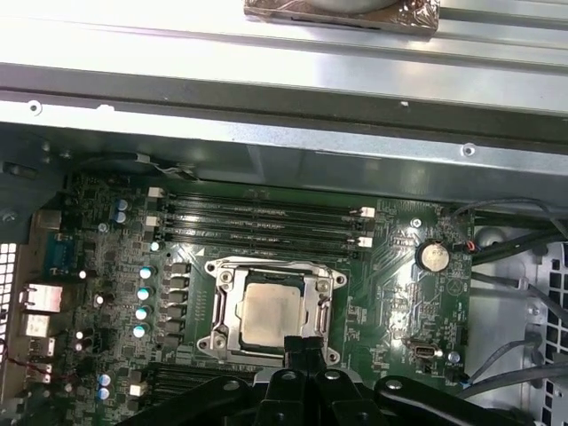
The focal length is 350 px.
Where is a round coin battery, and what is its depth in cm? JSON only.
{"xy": [434, 256], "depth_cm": 25.1}
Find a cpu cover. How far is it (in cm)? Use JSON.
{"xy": [267, 269], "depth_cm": 25.0}
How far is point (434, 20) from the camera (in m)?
0.282
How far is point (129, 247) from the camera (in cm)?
25.6
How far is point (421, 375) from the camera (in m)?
0.253
